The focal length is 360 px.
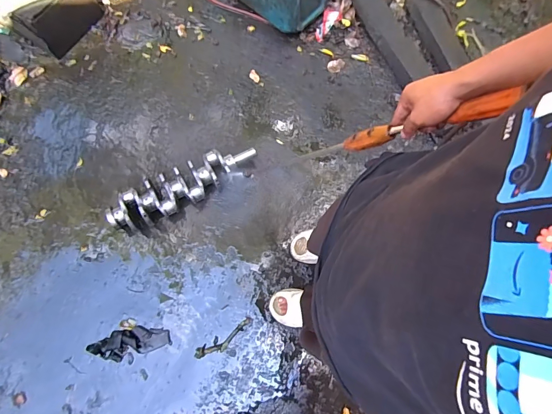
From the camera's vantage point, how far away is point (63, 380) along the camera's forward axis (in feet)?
3.772

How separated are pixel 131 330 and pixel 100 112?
823 mm

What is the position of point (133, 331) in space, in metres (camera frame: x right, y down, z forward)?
(-0.475, 0.417, 1.199)

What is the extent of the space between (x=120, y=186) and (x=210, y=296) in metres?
0.532

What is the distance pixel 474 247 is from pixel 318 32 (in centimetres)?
154.9

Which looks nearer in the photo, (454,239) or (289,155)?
(454,239)

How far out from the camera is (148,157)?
4.457 feet

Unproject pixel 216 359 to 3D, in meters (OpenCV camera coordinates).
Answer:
(-0.200, 0.511, 1.199)

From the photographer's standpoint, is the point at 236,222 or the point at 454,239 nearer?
the point at 454,239

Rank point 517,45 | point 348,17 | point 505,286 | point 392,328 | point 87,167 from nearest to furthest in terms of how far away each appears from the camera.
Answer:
point 505,286 < point 392,328 < point 517,45 < point 87,167 < point 348,17

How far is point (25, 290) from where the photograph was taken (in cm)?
119.6

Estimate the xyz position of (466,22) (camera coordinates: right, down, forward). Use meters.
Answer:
(0.862, -0.832, 1.619)

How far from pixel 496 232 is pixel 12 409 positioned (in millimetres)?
1450

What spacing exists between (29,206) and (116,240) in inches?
13.58

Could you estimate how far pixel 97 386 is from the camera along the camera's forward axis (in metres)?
1.152

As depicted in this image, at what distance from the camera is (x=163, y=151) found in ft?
4.470

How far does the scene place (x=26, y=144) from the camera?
4.419ft

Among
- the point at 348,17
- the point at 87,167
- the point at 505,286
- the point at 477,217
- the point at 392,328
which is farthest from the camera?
the point at 348,17

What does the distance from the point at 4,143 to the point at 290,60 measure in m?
1.154

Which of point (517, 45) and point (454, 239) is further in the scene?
point (517, 45)

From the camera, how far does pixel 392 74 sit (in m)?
1.523

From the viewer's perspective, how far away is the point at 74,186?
4.340ft

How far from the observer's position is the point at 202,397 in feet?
3.825
